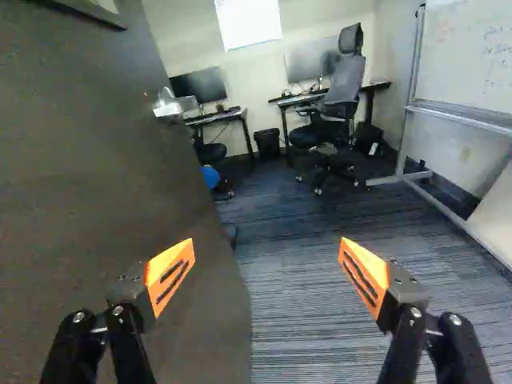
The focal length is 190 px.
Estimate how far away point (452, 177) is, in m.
1.43
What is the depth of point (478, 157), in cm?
119.5
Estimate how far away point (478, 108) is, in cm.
88.4
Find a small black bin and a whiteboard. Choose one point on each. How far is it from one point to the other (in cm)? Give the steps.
Small black bin: pixel (267, 138), depth ≈ 267.8 cm
Whiteboard: pixel (465, 70), depth ≈ 90.6 cm
Offset across the image ≈ 97.3 cm
Depth offset = 267.8 − 90.6 = 177.2 cm
Total distance = √(offset across the image² + depth offset²) = √(97.3² + 177.2²) = 202.2 cm
